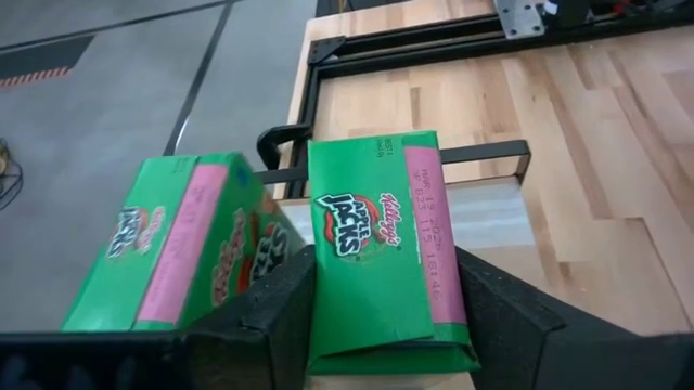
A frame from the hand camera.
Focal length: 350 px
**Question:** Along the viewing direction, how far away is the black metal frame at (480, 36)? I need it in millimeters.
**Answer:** 518

